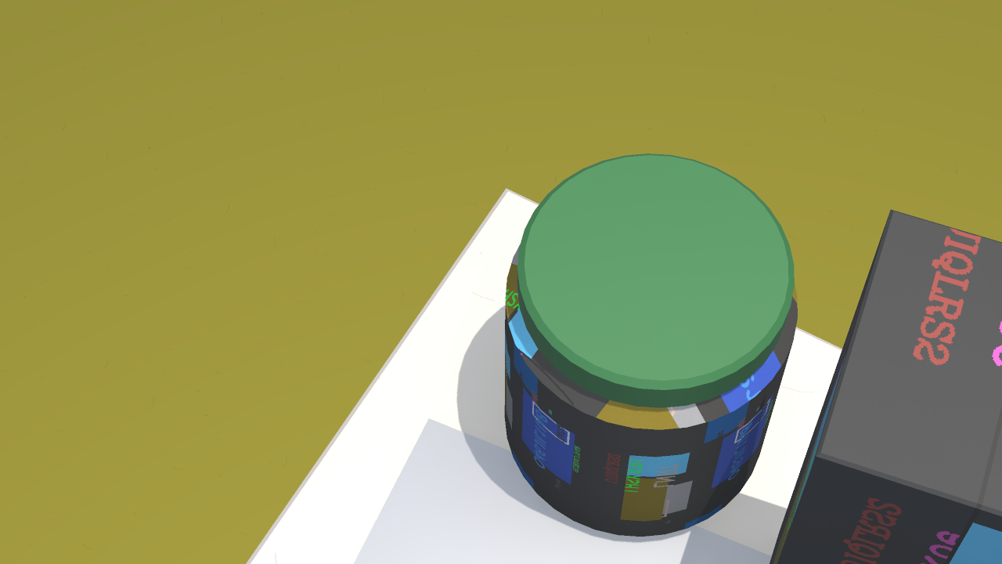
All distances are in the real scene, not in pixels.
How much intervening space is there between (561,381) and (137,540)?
907mm

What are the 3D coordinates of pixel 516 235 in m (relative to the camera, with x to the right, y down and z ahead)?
(0.006, -0.017, 0.644)

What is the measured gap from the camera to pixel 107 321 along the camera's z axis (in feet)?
4.764

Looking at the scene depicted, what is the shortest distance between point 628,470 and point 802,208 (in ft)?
3.310

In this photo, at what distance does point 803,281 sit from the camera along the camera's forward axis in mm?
1472

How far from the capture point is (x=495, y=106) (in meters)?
1.566

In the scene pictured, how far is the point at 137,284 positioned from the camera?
147.0cm

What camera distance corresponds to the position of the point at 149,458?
1.388 m

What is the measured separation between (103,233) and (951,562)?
3.889 ft

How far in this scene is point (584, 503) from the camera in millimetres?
563

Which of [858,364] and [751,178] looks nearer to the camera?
[858,364]

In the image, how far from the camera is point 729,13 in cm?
162.1

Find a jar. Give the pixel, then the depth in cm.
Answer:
[646, 342], 50.0 cm

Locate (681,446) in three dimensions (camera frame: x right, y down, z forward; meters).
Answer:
(0.053, 0.048, 0.519)

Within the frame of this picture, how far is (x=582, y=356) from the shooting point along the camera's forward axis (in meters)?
0.497

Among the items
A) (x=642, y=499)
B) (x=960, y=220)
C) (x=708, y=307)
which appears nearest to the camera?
(x=708, y=307)

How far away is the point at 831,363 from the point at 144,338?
92.3 cm
